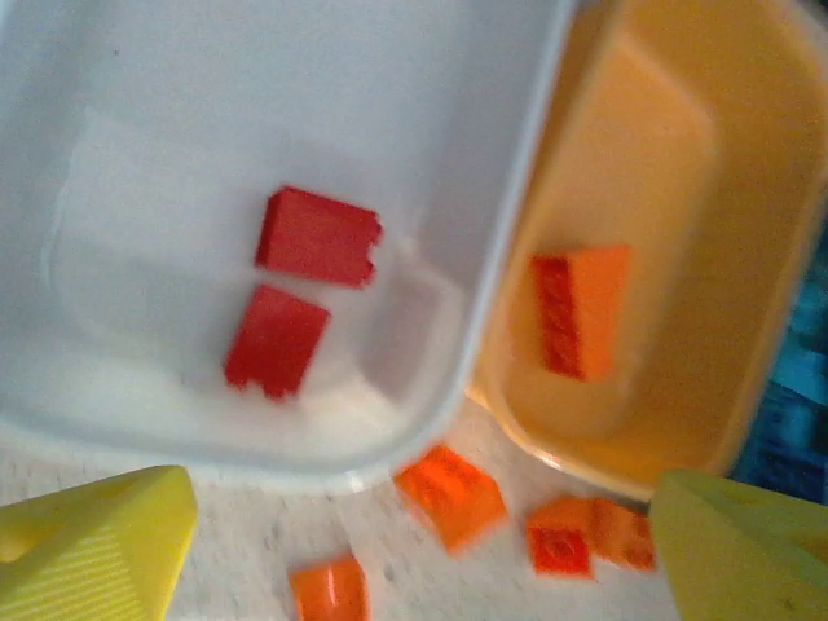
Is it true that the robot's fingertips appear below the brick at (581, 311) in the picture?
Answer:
yes
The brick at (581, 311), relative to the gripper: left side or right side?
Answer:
right
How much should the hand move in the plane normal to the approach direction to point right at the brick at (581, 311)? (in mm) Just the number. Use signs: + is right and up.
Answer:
(76, -37)
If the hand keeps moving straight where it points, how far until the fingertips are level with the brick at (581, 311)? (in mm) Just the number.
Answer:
148
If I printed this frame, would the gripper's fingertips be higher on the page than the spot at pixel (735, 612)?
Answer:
yes
